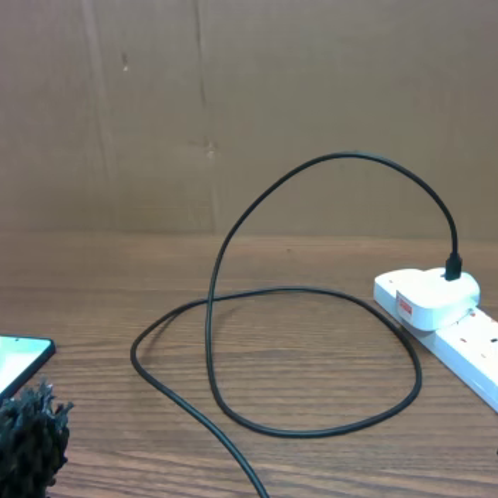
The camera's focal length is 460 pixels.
In the photo, the socket near x=491, y=351 is found to the right of the gripper.
Relative to the end effector, the white plug near x=427, y=296 falls on the right.
